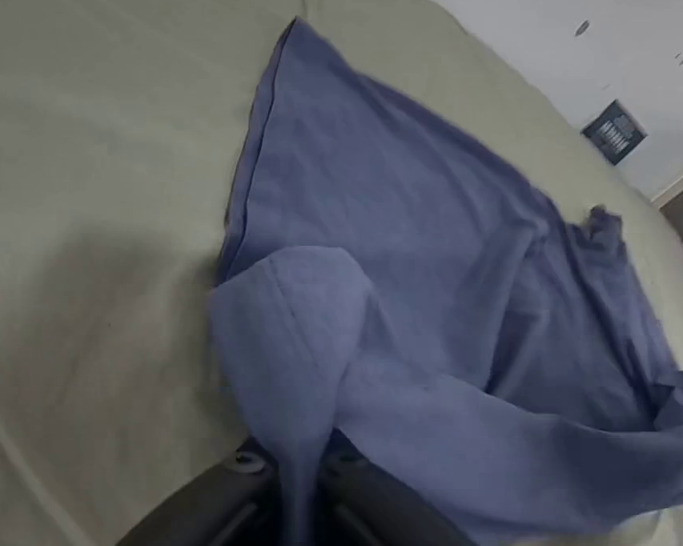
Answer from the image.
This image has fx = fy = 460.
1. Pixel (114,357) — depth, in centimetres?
~15.2cm
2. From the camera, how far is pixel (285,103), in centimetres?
~27.8cm
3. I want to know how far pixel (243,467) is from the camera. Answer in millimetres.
~89mm
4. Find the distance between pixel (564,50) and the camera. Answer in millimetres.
~944mm
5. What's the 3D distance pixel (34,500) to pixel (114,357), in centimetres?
~6.0cm
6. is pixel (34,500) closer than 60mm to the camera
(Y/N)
N
